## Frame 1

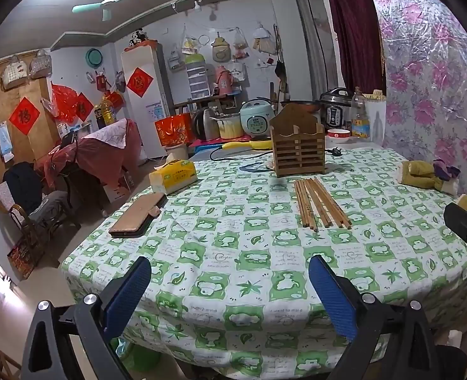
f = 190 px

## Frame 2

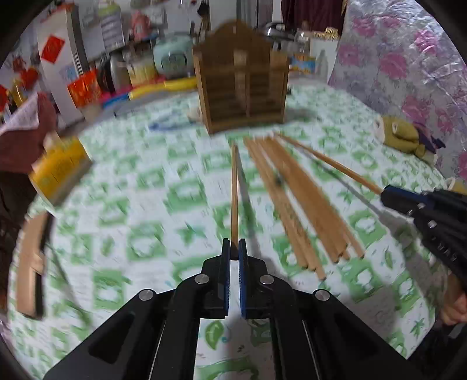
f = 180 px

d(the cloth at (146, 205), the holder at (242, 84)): 0.22 m
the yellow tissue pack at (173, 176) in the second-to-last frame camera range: 0.52 m
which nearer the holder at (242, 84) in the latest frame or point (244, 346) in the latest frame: point (244, 346) in the latest frame
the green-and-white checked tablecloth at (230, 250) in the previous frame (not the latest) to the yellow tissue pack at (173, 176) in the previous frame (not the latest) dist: 0.32 m
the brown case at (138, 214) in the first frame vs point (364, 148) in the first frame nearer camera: the brown case at (138, 214) in the first frame
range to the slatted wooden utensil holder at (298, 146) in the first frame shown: 0.49 m
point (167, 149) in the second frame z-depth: 0.26 m
